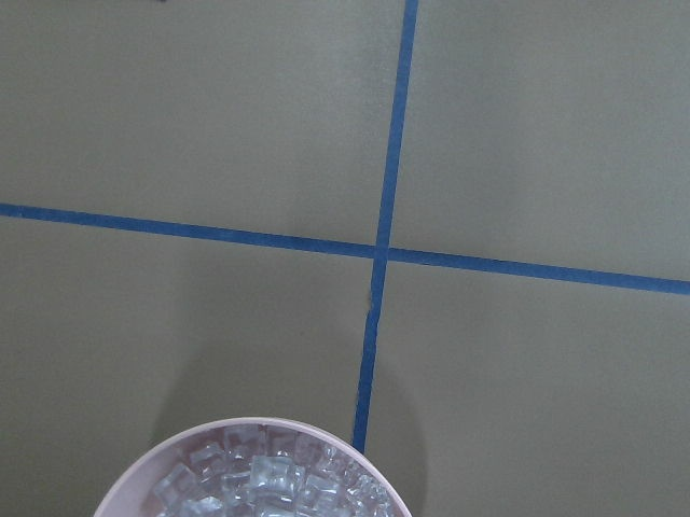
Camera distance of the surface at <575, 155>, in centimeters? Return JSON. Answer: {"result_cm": 38.4}
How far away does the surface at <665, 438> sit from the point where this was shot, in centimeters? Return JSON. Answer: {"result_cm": 36.2}
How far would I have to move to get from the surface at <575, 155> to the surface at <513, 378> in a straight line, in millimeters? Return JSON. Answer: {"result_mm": 177}
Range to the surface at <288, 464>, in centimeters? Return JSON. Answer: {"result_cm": 30.1}
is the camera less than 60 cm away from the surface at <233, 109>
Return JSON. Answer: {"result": true}
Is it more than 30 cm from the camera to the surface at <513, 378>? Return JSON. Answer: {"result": true}
